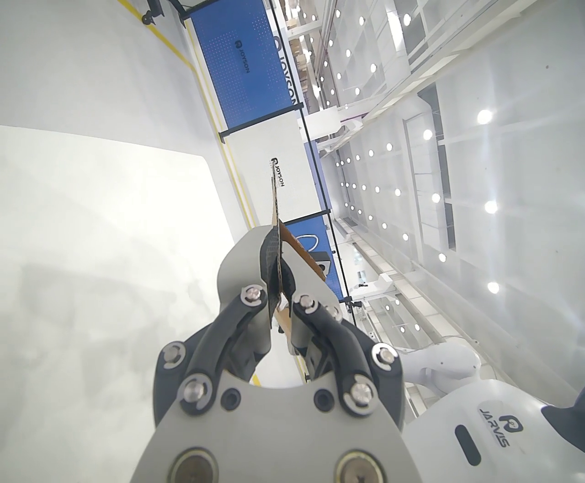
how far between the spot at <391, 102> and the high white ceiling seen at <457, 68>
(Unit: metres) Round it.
roughly 1.4 metres

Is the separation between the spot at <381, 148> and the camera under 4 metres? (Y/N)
N

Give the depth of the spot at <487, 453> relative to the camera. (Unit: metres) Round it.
roughly 0.3 metres

